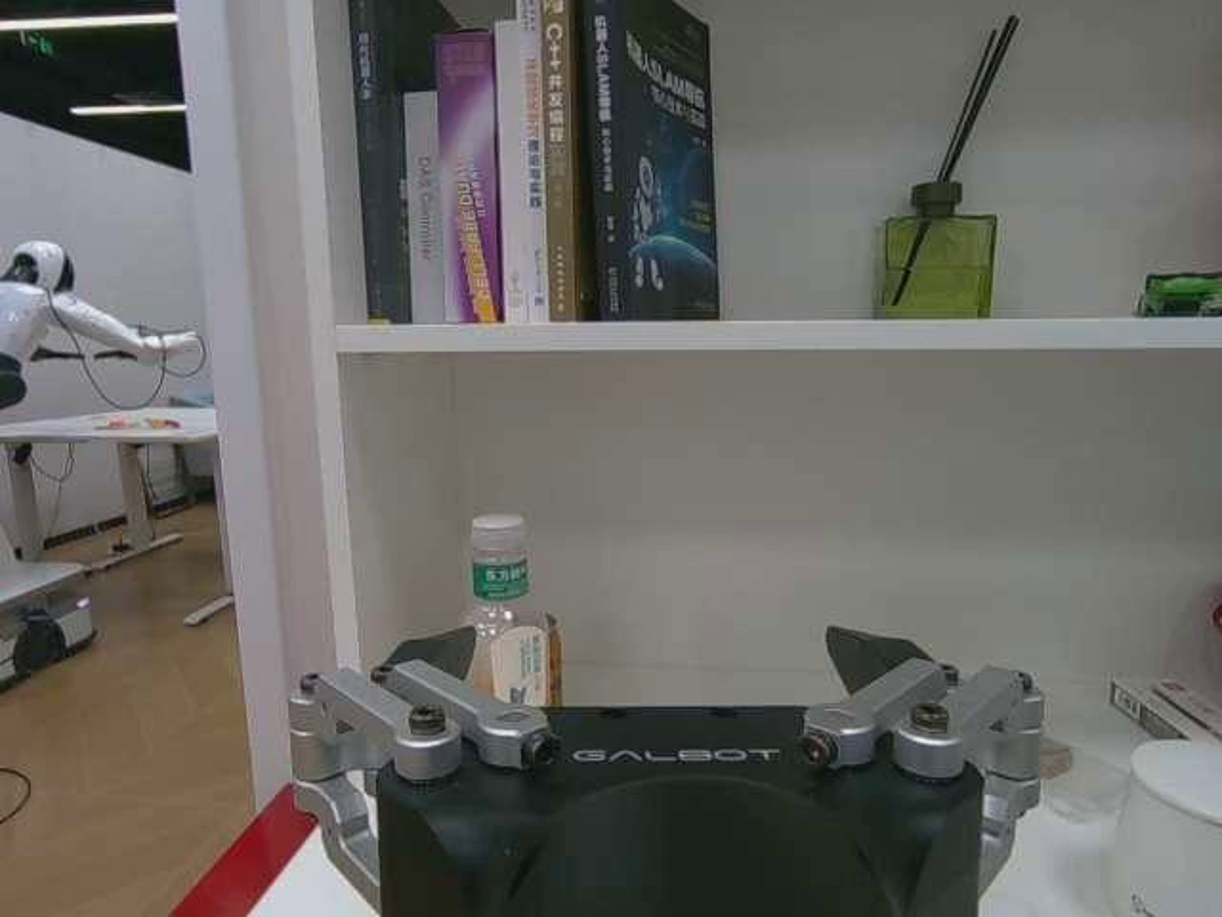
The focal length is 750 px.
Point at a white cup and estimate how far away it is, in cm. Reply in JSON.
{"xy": [1169, 839], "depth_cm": 39.6}
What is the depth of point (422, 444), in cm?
66.6
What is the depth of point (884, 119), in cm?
65.8
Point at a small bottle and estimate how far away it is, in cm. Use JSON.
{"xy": [940, 253], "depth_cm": 63.8}
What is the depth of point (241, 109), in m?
0.731
